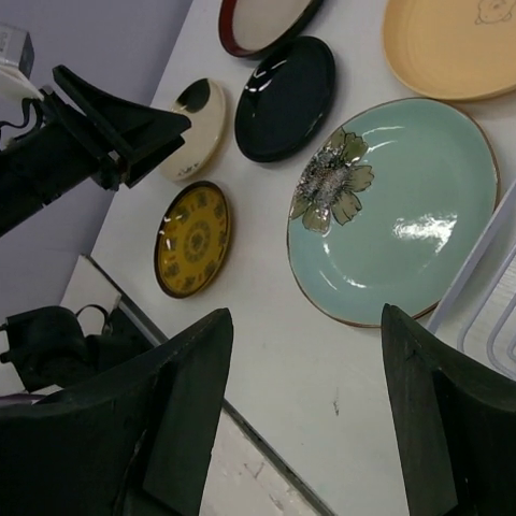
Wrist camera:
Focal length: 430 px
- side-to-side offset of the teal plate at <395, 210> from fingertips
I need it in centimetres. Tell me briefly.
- I'd say 7.0 cm to the right.
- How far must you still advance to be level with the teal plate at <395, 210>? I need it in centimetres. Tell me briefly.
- Approximately 18.9 cm.
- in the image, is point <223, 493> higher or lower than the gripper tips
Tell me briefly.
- Point <223, 493> is lower in the image.
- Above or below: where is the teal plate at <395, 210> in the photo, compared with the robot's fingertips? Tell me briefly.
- The teal plate at <395, 210> appears above the robot's fingertips in the photo.
